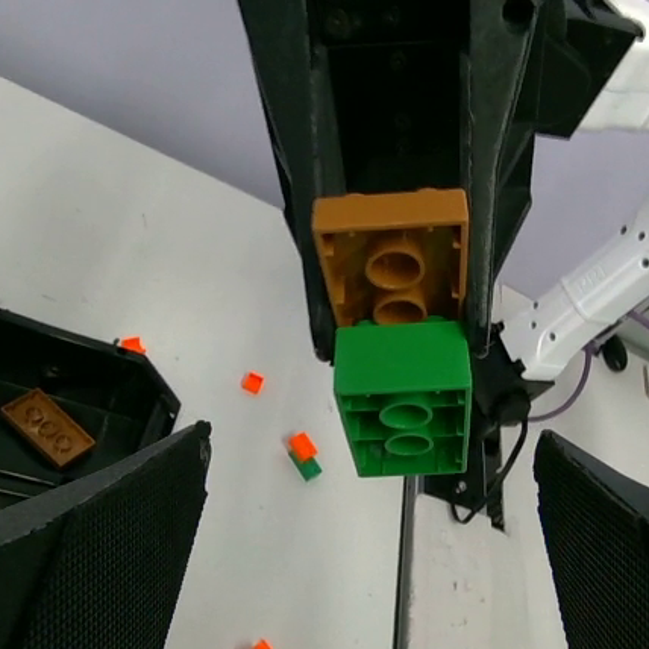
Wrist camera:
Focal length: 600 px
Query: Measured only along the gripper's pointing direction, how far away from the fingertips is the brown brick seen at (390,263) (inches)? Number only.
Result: 1.0
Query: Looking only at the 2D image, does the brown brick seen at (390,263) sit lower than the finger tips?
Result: no
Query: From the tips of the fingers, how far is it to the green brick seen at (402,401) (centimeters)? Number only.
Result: 1.6
